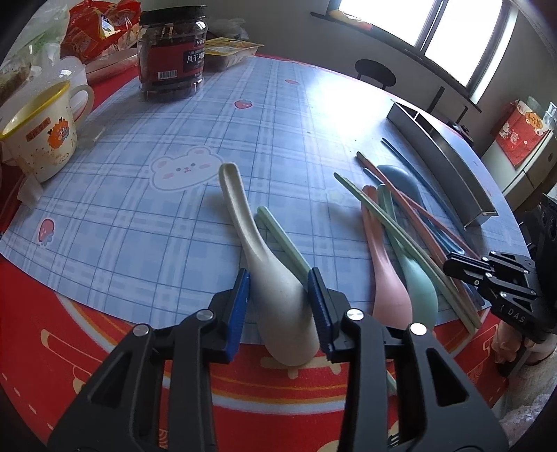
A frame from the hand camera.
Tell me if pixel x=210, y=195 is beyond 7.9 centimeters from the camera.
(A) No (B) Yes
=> B
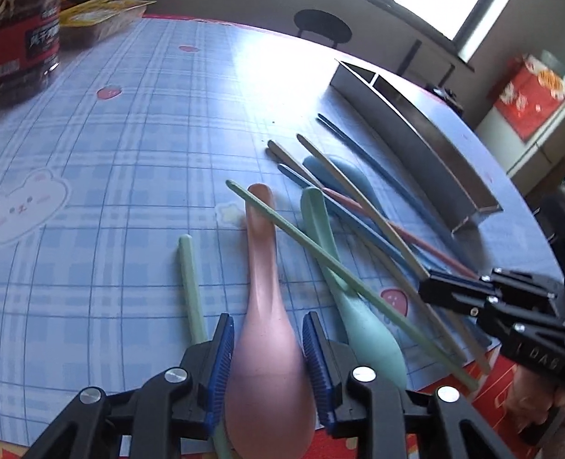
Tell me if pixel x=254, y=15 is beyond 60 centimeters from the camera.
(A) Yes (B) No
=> A
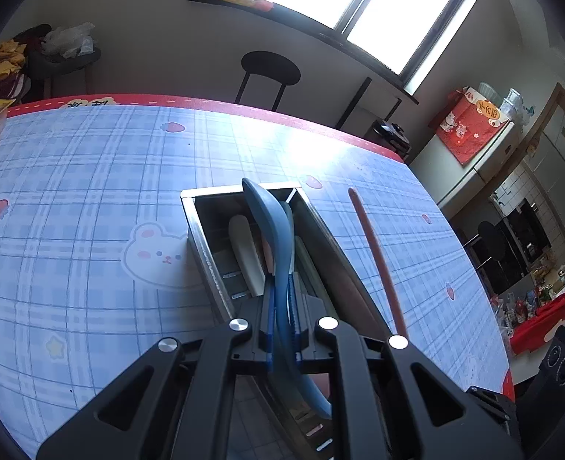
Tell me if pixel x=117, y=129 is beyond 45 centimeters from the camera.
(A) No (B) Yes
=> A
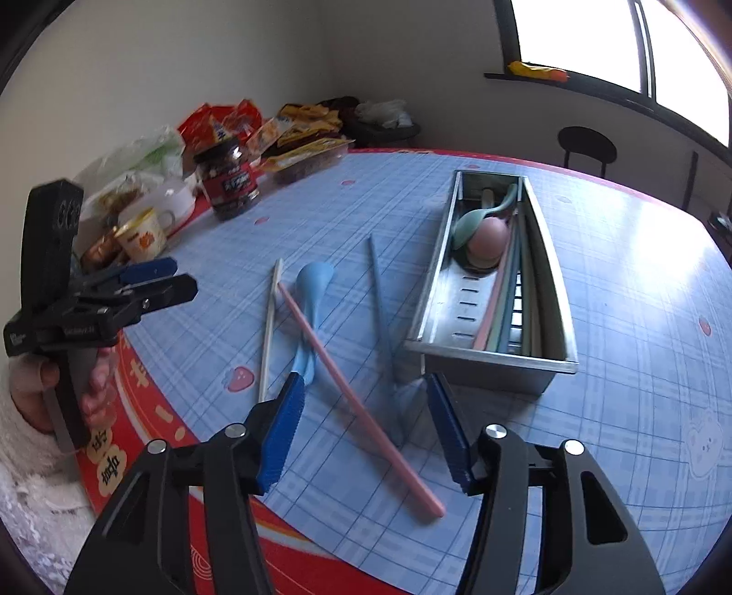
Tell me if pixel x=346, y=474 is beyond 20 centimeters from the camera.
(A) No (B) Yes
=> A
